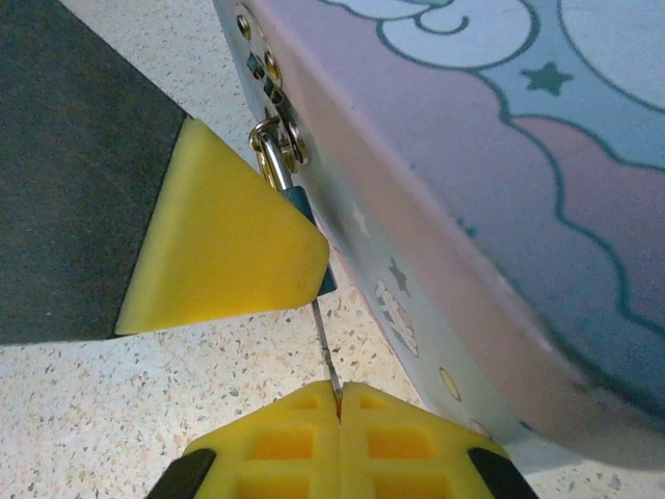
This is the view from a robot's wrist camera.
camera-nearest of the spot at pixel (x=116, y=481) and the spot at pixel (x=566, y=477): spot at pixel (x=566, y=477)
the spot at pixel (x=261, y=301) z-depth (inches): 3.0
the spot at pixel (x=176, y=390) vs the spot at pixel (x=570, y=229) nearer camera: spot at pixel (x=570, y=229)
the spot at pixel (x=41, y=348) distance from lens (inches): 9.2
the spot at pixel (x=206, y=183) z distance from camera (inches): 2.4
